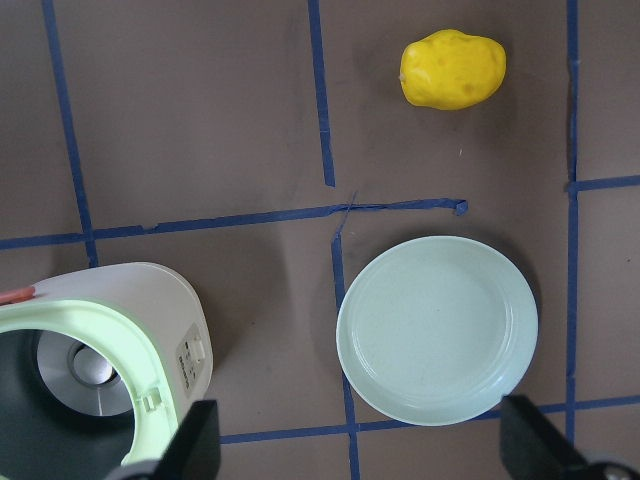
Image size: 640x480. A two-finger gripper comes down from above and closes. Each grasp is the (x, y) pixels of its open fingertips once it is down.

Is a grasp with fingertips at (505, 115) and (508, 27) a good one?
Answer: No

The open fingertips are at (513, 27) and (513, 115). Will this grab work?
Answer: No

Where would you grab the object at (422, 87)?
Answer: [[446, 120], [453, 20]]

